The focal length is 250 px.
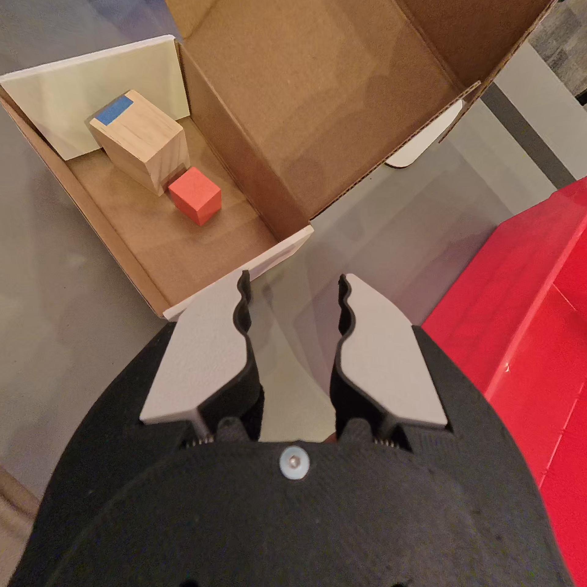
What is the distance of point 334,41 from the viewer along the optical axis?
5.54 inches

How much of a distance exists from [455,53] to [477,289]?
0.157 meters

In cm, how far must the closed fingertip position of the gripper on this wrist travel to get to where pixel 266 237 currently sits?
7.9

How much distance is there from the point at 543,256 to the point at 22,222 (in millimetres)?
350

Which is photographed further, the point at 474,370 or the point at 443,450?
the point at 474,370

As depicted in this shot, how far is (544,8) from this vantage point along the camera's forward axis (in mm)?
86

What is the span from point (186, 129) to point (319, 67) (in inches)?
4.78

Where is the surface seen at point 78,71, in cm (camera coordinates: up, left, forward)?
(12.9, 12.5, 14.3)

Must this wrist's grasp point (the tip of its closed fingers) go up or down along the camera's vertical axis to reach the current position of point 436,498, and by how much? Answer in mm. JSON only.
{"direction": "down", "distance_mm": 48}

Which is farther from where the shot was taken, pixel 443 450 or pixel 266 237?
pixel 266 237

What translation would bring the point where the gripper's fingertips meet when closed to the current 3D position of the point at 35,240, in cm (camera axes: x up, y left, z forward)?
(2.5, 17.4, 2.3)

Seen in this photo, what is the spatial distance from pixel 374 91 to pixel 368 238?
0.118m

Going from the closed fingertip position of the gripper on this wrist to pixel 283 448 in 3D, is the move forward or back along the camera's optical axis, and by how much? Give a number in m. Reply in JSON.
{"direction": "back", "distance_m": 0.092}

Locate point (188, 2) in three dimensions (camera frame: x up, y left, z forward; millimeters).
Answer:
(175, 63, 148)

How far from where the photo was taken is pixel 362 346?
8.1 cm

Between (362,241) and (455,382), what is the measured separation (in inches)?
7.15

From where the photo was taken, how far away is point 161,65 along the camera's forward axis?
0.546ft

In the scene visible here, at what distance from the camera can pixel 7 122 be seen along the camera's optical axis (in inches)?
6.85

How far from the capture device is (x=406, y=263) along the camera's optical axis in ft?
0.800

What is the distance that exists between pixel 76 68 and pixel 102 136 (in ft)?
0.113

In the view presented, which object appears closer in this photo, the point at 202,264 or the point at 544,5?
the point at 544,5

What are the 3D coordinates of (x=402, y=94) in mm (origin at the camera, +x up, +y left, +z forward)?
(110, -61, 137)

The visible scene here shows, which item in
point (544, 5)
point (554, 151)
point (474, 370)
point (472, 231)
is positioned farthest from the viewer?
point (554, 151)

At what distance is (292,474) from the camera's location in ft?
0.170

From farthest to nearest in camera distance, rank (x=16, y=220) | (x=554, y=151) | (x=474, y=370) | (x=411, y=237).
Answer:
(x=554, y=151), (x=411, y=237), (x=16, y=220), (x=474, y=370)

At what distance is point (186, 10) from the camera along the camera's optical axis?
0.494ft

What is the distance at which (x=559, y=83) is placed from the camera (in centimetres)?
37.9
